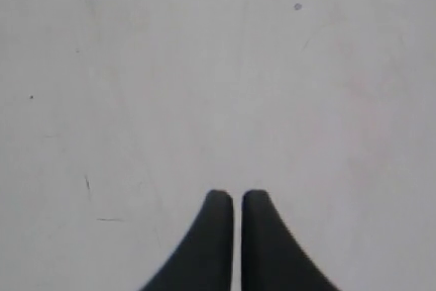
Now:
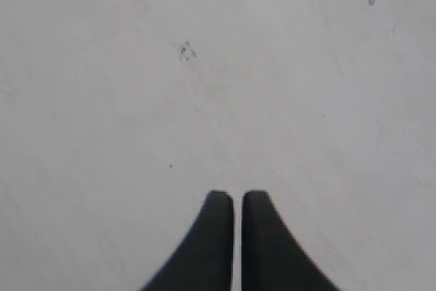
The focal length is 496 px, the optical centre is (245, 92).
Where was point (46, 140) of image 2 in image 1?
out of view
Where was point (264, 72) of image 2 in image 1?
[163, 38]
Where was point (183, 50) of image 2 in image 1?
out of view
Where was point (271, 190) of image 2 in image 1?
[126, 156]
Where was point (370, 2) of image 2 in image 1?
[297, 6]
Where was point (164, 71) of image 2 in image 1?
out of view
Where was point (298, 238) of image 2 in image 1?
[135, 208]
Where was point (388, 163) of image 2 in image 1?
[248, 167]
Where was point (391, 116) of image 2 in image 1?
[269, 125]
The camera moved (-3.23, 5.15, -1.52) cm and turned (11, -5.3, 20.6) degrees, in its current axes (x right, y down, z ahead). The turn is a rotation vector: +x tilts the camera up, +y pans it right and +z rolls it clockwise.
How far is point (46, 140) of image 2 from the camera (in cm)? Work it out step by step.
Same point in image 1: out of view, so can't triangulate
Depth by eye ≈ 29.8 cm
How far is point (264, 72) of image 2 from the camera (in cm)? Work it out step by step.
Same point in image 1: (163, 38)
Lens distortion: small
With the camera's turn undone = (163, 38) rotated by (-11, 5.3, -20.6) degrees = (212, 156)
Disparity in y = 156 − 72 = 84 px
Pixels from centre = 156 − 92 = 64 px
Depth = (focal length × move down − pixels from centre × move ahead) ÷ disparity = (496 × 5.15 − 64 × (-1.52)) ÷ 84 = (2554.4 − (-97.28)) ÷ 84 = 2651.68 ÷ 84 = 31.6 cm
